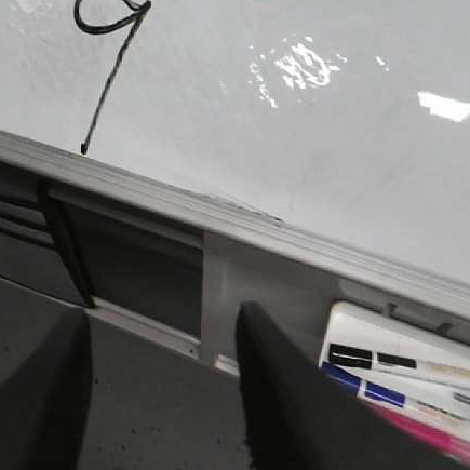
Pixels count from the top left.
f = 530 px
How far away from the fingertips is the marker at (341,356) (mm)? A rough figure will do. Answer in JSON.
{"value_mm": 348}

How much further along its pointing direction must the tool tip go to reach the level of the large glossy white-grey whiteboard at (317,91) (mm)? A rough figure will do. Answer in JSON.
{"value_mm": 185}

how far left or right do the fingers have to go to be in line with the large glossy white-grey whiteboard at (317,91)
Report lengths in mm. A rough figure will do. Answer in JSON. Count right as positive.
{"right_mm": 85}

